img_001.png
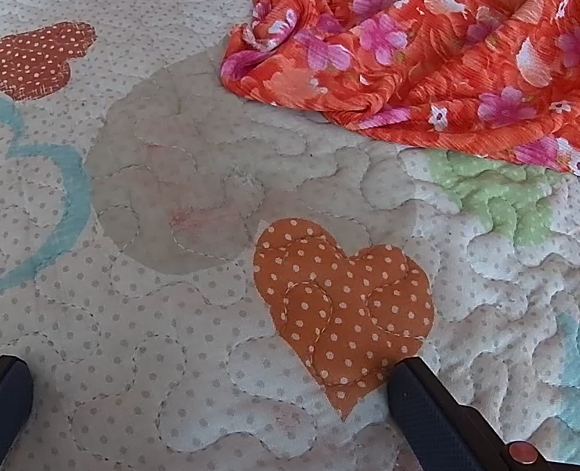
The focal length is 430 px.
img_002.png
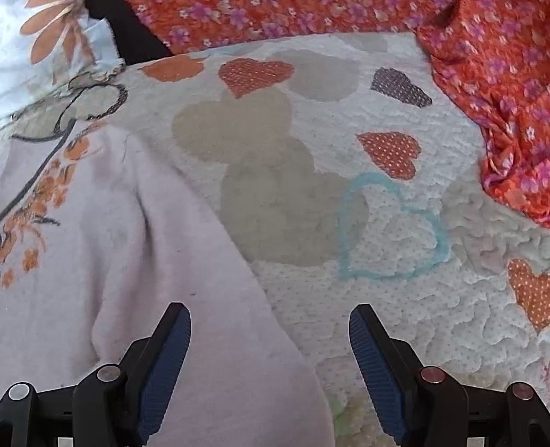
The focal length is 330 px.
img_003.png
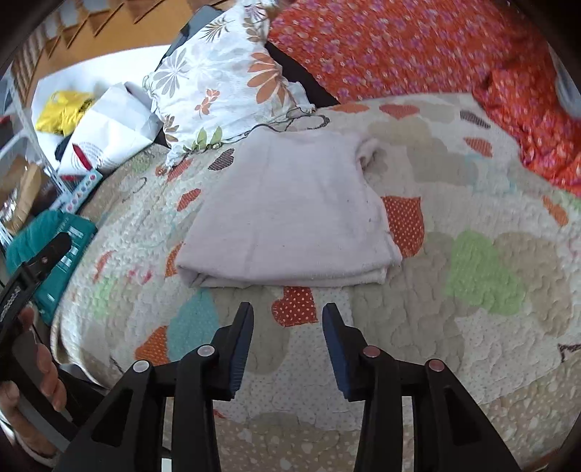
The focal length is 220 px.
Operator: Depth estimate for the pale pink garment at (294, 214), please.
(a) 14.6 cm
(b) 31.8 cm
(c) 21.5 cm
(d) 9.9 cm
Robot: c
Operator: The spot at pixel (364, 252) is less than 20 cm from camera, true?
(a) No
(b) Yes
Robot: b
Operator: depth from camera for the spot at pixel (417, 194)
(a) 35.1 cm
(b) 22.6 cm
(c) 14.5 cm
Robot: b
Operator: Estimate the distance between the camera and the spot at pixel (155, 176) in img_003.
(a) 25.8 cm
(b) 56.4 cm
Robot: b
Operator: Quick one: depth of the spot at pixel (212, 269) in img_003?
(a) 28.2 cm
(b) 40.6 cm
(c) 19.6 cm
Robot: c
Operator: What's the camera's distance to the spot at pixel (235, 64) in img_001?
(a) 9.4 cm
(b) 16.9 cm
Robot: b
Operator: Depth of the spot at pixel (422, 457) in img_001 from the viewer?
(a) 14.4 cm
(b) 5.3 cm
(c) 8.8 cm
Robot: c
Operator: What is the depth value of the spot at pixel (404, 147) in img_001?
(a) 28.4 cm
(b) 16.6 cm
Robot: b
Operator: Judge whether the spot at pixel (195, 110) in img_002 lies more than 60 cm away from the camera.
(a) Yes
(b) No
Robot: b
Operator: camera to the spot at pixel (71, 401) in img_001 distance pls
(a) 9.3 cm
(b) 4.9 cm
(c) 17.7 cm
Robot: a
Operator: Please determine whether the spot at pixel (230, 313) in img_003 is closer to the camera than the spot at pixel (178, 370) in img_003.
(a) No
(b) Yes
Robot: a
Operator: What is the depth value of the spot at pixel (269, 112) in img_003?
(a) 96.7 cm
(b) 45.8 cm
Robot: b
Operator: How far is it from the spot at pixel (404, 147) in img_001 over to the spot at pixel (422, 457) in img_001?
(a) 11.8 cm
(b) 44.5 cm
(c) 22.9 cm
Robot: a
